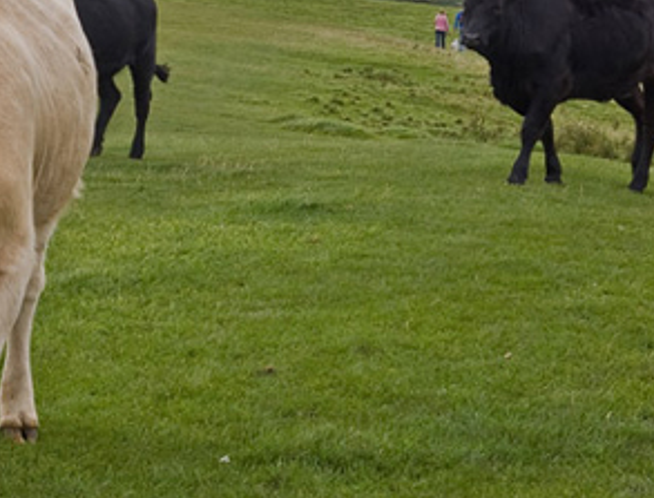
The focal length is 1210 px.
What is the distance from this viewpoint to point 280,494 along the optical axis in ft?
20.8

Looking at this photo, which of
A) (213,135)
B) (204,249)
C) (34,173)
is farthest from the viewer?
(213,135)

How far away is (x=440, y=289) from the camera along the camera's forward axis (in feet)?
35.6

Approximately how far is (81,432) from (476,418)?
2.40 meters

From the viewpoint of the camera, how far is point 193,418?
7634mm

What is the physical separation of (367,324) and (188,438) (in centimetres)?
273

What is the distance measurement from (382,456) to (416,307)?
11.4 feet

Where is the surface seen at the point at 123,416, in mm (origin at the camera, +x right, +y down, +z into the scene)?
(-1270, 1044, 7647)

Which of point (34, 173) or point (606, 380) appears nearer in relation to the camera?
point (34, 173)

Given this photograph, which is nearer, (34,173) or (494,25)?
(34,173)

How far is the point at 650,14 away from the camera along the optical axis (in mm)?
17959

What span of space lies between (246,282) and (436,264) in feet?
6.17

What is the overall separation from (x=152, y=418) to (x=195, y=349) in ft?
5.11

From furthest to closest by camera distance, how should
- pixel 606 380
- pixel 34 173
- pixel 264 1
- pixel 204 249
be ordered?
1. pixel 264 1
2. pixel 204 249
3. pixel 606 380
4. pixel 34 173

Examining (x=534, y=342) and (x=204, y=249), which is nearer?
(x=534, y=342)

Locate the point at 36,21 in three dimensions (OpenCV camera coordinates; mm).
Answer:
(-1700, -1333, 7021)

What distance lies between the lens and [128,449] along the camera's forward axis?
7034 mm

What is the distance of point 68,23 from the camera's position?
25.2ft

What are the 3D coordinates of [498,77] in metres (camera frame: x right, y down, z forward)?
(2.53, -2.53, 17.62)

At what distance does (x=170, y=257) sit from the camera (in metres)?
12.0

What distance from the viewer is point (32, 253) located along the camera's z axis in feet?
19.7

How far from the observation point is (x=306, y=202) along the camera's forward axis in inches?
577

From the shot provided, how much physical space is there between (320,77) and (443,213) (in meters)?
24.4
